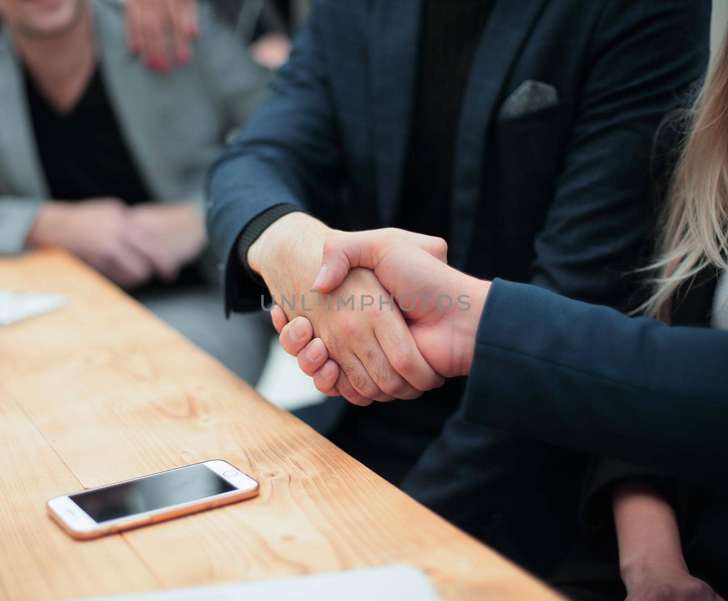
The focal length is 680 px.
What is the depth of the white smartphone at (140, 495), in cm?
49.4
